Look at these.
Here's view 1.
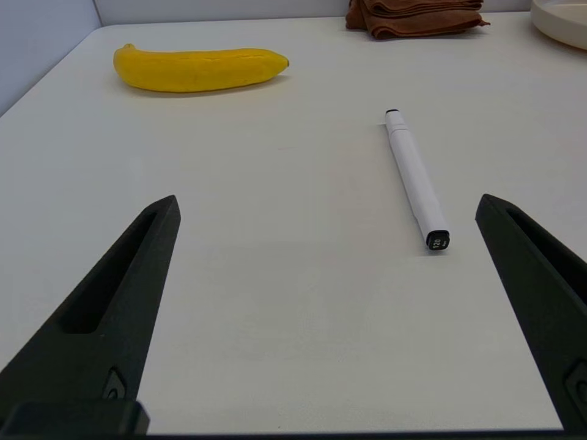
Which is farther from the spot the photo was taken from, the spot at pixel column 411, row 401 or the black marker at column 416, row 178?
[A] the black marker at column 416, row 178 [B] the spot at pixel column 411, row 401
A
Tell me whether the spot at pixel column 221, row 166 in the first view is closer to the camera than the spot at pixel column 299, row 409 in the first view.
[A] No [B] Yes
A
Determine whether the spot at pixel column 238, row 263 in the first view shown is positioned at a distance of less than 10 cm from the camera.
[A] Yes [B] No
B
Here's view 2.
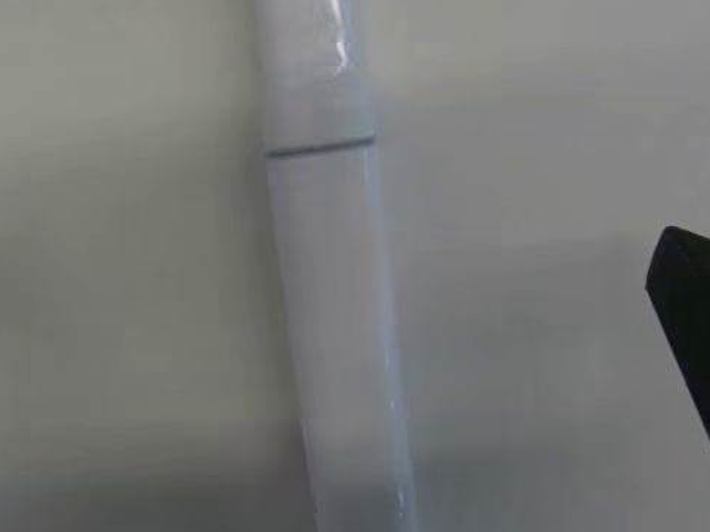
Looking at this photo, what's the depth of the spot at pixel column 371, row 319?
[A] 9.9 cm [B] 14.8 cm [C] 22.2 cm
B
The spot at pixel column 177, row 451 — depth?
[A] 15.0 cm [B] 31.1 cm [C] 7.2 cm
A
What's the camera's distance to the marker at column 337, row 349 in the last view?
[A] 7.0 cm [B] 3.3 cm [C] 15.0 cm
C
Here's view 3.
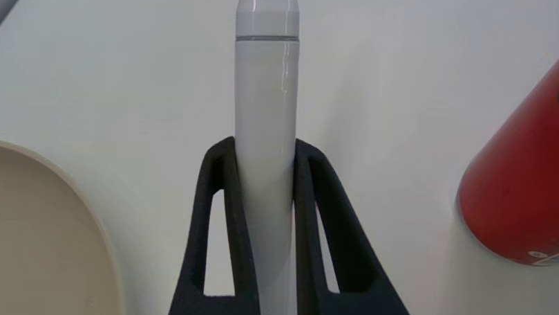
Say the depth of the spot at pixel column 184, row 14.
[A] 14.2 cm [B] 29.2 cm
B
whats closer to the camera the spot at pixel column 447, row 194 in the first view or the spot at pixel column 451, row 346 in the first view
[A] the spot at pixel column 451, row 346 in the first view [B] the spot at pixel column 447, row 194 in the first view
A
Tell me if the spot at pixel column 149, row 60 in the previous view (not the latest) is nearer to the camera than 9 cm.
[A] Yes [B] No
B
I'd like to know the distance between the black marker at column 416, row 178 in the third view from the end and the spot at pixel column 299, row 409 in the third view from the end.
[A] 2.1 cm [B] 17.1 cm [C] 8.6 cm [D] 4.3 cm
B
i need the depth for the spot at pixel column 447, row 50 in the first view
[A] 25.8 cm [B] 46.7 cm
B
